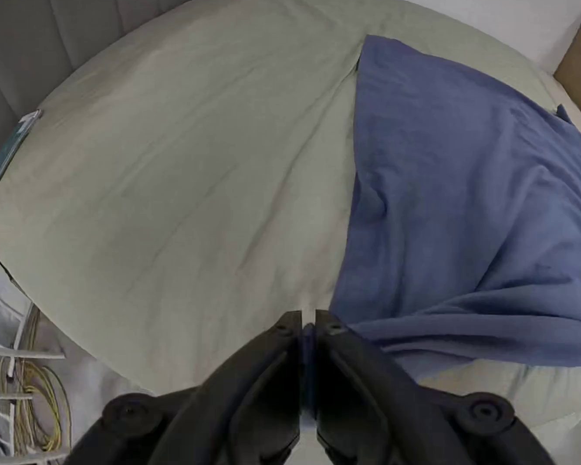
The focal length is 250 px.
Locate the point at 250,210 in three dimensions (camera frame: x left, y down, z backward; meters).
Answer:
(0.028, -0.015, -0.170)

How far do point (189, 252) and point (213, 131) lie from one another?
0.379 ft

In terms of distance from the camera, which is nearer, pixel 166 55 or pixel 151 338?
pixel 151 338

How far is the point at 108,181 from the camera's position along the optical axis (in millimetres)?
182

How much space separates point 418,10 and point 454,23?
0.145m

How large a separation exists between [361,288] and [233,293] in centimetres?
7.8

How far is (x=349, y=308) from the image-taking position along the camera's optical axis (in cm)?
14.1

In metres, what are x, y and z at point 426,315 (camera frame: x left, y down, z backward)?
(-0.084, 0.054, -0.135)

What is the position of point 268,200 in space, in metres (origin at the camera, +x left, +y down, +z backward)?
(0.015, -0.023, -0.173)

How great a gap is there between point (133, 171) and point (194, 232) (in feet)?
0.304

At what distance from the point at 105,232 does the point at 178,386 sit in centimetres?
12.5

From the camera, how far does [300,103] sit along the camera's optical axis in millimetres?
223

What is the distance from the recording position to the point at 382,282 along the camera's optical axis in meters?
0.148

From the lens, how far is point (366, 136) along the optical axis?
0.670 feet

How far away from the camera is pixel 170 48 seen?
0.302 metres

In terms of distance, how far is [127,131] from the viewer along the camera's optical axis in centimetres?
21.0

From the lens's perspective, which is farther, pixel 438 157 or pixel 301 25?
pixel 301 25

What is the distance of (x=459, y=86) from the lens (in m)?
0.269

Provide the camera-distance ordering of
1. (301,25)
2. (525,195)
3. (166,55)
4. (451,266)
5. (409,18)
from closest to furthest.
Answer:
(451,266), (525,195), (166,55), (301,25), (409,18)

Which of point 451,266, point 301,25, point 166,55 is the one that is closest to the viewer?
point 451,266

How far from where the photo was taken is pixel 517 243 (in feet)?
0.503

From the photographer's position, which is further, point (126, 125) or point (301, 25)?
point (301, 25)

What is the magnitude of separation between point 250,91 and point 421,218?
211 mm
